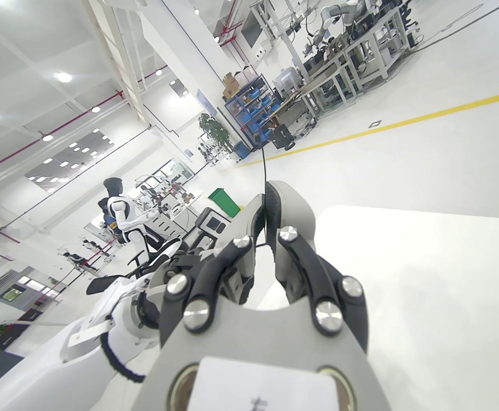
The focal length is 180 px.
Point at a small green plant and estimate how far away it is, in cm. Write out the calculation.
Pixel: (208, 124)
Edges: (200, 116), (232, 147)
Apparent size = √((232 - 200)² + (147 - 116)²) = 45 px
Real size ≈ 130.8 cm
Depth = focal length × real size / apparent size = 180 × 130.8 / 45 = 523.2 cm
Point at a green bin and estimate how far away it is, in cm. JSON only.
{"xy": [219, 196], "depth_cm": 252.8}
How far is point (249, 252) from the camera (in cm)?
8.4
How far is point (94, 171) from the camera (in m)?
5.813
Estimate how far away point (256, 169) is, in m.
3.859
